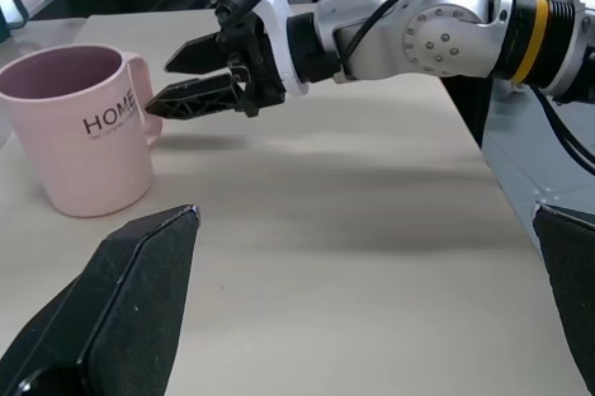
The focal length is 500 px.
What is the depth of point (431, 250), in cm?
32.9
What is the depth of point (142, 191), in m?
0.370
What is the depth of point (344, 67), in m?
0.353
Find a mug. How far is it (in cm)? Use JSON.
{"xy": [74, 99], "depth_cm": 29.3}
